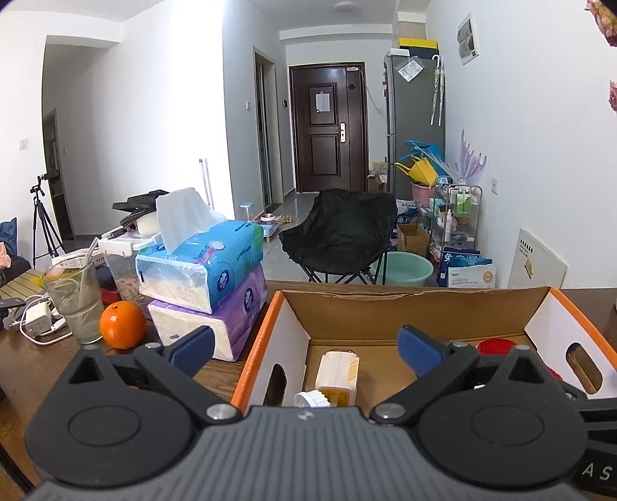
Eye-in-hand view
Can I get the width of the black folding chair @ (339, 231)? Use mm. Approximately 550 mm.
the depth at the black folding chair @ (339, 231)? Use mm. 1591 mm or so.
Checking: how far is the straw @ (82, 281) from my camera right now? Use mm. The straw @ (82, 281) sits about 296 mm away.
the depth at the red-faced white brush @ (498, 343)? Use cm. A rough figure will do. It's about 24 cm away.
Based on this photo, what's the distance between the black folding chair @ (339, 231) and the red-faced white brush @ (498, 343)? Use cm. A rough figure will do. roughly 137 cm
